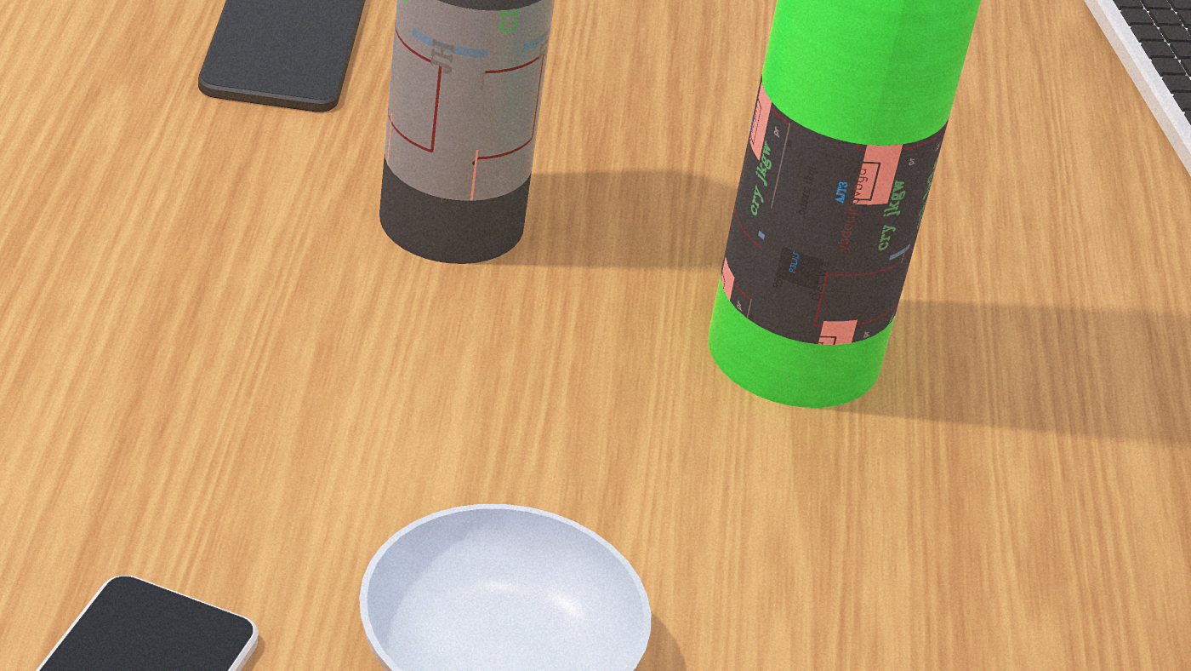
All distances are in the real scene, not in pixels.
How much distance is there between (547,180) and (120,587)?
37.8 cm

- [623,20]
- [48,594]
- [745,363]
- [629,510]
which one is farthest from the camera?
[623,20]

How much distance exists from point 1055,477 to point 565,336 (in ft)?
0.812

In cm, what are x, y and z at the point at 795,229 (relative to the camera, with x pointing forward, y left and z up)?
(102.9, -9.2, 4.9)

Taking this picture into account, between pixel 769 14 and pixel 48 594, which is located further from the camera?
pixel 769 14

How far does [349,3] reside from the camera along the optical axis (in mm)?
1309

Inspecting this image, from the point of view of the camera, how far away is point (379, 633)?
91.6 centimetres

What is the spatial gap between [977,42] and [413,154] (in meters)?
0.436

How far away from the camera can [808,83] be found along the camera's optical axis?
38.81 inches

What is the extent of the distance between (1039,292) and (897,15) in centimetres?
28.4

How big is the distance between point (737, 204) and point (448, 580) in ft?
0.776

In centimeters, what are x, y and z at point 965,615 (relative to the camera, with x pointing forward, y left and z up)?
(99.3, -16.4, -12.4)

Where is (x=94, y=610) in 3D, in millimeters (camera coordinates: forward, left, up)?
(918, 205, -113)

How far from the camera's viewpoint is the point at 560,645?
0.942 meters

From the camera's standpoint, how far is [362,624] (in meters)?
0.903

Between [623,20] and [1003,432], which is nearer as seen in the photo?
[1003,432]

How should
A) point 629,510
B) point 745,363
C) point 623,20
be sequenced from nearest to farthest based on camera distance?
1. point 629,510
2. point 745,363
3. point 623,20

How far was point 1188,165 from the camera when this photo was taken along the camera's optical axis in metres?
1.295

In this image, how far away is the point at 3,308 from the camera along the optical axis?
3.512ft

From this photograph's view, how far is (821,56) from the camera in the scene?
0.975 meters

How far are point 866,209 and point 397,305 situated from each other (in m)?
0.244

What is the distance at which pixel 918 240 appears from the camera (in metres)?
1.212

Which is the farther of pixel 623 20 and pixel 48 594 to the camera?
pixel 623 20
